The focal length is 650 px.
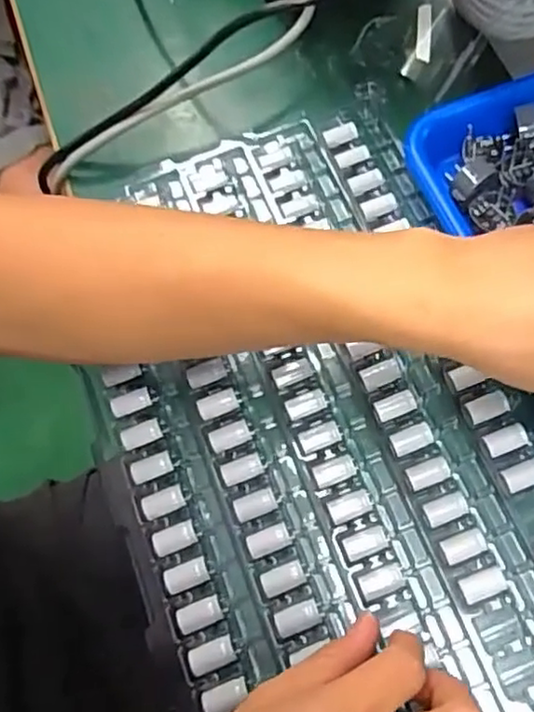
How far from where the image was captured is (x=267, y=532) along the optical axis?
1.020 ft

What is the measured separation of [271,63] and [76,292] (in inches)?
10.51

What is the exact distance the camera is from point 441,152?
0.402 metres

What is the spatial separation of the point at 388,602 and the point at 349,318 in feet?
0.445

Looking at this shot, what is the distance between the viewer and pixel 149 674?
1.338 feet

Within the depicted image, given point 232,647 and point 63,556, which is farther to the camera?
point 63,556

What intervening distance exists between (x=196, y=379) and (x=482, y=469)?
0.157 meters

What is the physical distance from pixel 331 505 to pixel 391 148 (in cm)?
22.6

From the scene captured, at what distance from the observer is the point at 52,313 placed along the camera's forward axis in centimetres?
29.0

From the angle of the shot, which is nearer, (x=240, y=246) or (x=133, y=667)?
(x=240, y=246)

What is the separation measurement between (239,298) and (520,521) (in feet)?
0.560

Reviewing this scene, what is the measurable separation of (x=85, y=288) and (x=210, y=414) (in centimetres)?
9.8

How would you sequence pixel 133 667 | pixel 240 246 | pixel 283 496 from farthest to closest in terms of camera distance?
pixel 133 667, pixel 283 496, pixel 240 246

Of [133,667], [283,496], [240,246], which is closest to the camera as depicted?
[240,246]

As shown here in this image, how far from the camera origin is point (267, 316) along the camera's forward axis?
0.265m

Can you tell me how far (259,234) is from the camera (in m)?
0.277

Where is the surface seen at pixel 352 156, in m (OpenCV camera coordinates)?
(0.055, -0.119, 0.406)

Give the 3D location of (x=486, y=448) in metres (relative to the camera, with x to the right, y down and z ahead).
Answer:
(0.111, 0.048, 0.311)

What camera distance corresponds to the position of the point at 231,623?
296 mm

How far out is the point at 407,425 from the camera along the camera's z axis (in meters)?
0.324

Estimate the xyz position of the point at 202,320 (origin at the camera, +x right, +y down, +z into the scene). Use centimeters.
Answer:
(-2.5, -1.3, 27.3)

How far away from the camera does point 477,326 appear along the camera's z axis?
0.243 m
